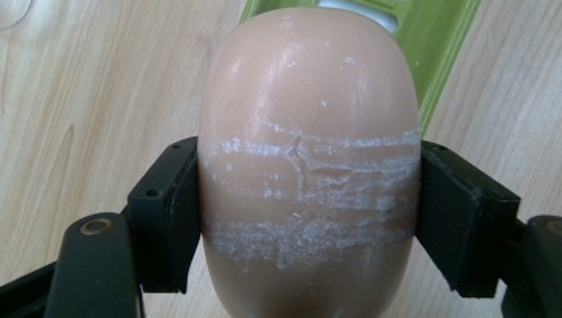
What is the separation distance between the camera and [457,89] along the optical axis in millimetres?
173

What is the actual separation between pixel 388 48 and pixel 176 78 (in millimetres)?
131

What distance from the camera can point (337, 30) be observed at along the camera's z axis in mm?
81

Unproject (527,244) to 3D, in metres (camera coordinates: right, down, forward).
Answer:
(0.049, 0.017, 0.068)

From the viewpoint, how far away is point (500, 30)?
0.557 ft

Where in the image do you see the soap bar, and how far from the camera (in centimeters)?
(308,172), 7.8 centimeters

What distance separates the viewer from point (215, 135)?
0.082m

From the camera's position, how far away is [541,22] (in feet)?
0.552

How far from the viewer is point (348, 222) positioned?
0.263 ft

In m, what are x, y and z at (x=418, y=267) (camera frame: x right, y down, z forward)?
(0.072, 0.057, 0.179)

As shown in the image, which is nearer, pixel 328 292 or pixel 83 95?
pixel 328 292

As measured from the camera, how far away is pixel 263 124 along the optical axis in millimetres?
77

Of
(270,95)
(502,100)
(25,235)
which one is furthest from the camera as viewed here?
(25,235)

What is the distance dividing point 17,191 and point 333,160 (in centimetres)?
20.8

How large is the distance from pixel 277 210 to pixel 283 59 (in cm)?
3.5

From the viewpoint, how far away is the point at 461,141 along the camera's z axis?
0.175 meters

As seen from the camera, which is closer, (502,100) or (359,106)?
(359,106)

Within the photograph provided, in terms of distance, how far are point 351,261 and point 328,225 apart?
0.011 m
